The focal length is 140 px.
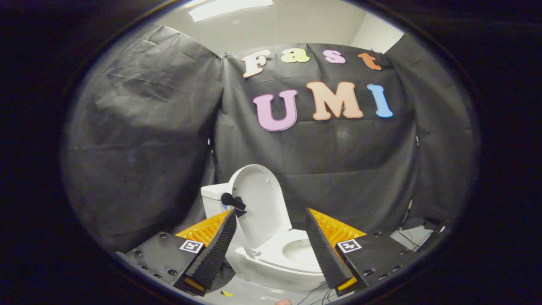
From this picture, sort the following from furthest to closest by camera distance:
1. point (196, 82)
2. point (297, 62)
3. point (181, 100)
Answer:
point (297, 62) → point (196, 82) → point (181, 100)

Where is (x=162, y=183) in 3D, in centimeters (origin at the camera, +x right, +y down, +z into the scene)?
(-49.0, 12.8, 45.4)

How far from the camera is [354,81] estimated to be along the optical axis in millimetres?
726

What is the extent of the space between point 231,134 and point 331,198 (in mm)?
818

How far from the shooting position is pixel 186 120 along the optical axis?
60.5 cm

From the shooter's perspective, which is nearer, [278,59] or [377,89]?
[377,89]

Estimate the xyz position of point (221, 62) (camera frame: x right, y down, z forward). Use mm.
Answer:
(-496, -1032, 937)

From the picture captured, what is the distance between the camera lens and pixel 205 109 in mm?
754

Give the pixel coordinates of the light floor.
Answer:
(262, 294)

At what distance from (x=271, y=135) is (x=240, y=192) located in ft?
1.707

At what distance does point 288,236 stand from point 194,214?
486 millimetres

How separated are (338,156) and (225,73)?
117.4cm

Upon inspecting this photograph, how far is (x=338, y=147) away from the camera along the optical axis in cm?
77.9

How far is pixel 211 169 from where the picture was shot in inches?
32.62

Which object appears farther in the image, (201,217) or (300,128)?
(300,128)

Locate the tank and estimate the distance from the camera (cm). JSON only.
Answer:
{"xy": [214, 199], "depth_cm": 40.9}

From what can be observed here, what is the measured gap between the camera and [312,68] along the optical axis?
784 millimetres

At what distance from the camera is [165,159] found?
0.488 metres

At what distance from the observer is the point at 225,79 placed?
3.075ft

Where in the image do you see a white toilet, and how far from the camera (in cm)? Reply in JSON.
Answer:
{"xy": [271, 258], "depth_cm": 33.5}
